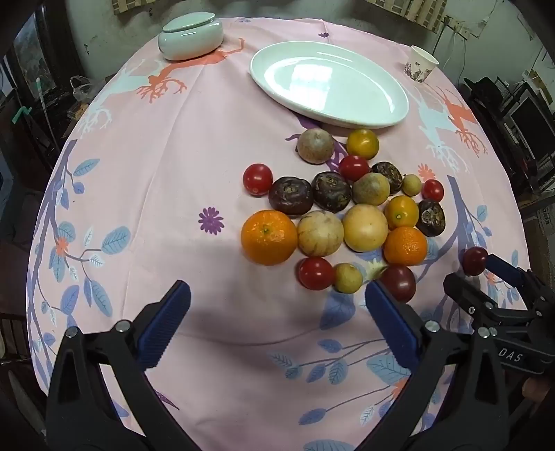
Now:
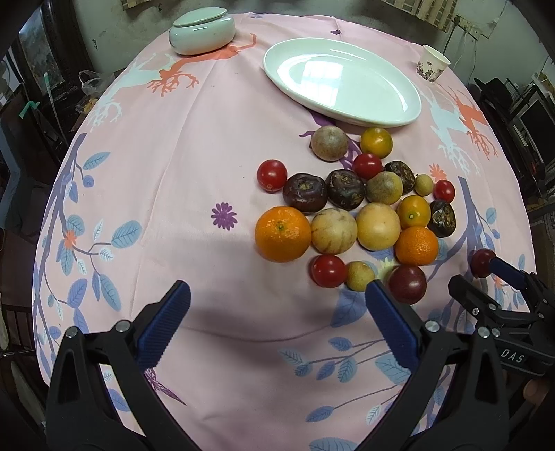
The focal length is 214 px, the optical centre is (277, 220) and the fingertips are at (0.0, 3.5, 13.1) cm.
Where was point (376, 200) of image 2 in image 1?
[363, 202]
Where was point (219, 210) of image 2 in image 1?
[206, 215]
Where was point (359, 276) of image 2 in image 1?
[346, 278]
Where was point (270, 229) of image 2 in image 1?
[255, 233]
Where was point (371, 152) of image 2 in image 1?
[358, 154]
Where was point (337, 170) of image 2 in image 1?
[323, 172]
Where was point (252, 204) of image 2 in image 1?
[238, 208]
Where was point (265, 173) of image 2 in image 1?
[251, 177]
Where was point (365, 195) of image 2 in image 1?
[351, 197]
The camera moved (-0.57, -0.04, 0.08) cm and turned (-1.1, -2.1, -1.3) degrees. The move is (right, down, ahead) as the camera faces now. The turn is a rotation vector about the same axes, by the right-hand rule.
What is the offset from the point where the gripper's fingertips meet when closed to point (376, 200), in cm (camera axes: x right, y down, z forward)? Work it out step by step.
Match in image 1: (363, 202)
Lens distortion: small
With the camera's turn undone = (363, 202) rotated by (1.1, 2.1, 1.3) degrees = (373, 200)
Disparity in x = 373 - 376 = -3 px, too small to triangulate
Depth by eye: about 19.2 cm
Right of the camera: about 9.7 cm
Down from the camera: about -2.0 cm
From the fingertips = (right, down, depth) - fingertips = (9.7, -2.0, 19.2) - (0.0, 3.5, 13.1) = (9.7, -5.5, 6.1) cm
Is that point where the fingertips would close? no
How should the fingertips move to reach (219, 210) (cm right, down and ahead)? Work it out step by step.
Match in image 1: (206, 215)
Lens distortion: small
With the camera's turn undone = (206, 215) rotated by (1.1, 2.1, 1.3) degrees = (215, 209)
Disparity in x = 215 - 219 = -4 px, too small to triangulate
Depth by eye: about 19.8 cm
Right of the camera: about -5.5 cm
Down from the camera: about -1.0 cm
From the fingertips = (right, down, depth) - fingertips = (-5.5, -1.0, 19.8) - (0.0, 3.5, 13.1) = (-5.5, -4.5, 6.7) cm
Is that point where the fingertips would close? no
